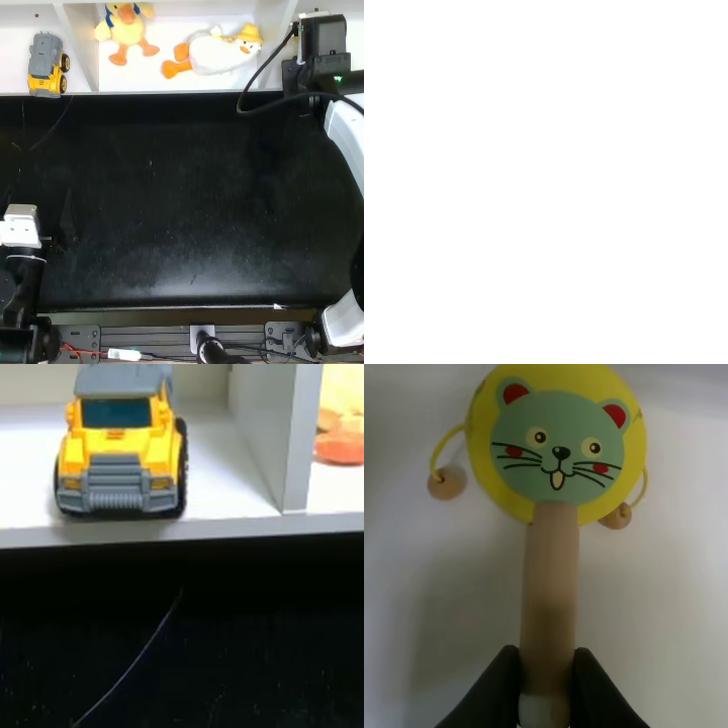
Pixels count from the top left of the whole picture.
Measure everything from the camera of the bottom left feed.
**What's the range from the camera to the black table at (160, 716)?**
31.5 cm

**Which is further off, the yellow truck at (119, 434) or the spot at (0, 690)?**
the spot at (0, 690)

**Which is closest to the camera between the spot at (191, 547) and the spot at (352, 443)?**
the spot at (352, 443)

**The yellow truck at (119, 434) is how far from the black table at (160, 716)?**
14.9 cm

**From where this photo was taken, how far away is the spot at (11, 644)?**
36.6 cm

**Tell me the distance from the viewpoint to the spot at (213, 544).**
48.2 cm

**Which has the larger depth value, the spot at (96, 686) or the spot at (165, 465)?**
the spot at (96, 686)

